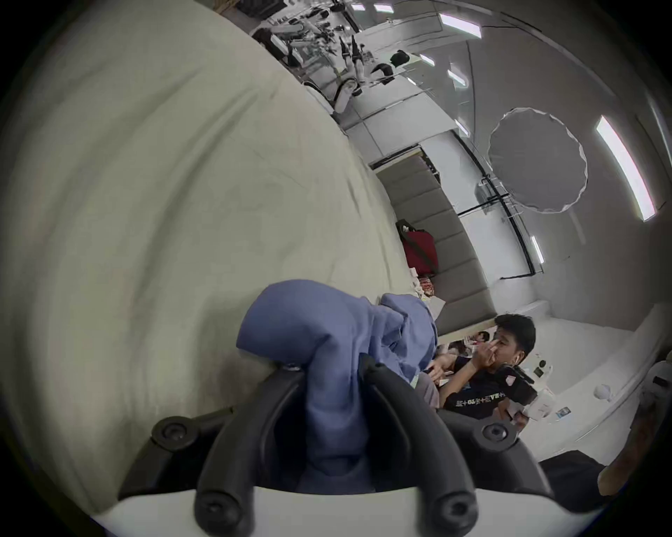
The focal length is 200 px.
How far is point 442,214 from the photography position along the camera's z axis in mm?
991

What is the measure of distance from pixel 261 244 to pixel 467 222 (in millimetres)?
7236

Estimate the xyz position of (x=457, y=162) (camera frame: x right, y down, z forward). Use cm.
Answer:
(425.3, -375.0, 551.1)

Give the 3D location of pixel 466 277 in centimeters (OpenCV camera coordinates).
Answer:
(66.4, 4.1, 88.0)

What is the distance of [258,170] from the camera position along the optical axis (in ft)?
0.547

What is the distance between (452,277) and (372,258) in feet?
2.449

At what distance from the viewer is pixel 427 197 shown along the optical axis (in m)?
1.051

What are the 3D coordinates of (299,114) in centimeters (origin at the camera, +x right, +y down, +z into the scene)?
(-8.3, -34.5, 35.2)

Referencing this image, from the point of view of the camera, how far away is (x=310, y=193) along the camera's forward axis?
0.822 feet

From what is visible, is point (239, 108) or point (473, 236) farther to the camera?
point (473, 236)

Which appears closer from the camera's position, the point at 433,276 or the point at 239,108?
the point at 239,108

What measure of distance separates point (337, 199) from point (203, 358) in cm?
32.1

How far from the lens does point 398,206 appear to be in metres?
1.134

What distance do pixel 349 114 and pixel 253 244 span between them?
3.913 m

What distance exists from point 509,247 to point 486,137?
4.216 metres

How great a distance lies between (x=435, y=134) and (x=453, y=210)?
6.682 ft

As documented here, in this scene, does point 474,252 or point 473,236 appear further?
point 473,236

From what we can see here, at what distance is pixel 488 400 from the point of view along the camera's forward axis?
18.68 inches

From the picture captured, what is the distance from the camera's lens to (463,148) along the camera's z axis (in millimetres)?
5399

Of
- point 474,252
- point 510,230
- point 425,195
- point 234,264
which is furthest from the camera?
point 510,230

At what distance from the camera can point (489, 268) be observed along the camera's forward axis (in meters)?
5.211

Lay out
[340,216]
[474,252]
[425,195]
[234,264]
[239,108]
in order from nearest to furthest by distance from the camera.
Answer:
[234,264] → [239,108] → [340,216] → [474,252] → [425,195]

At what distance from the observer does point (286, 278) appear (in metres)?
0.153
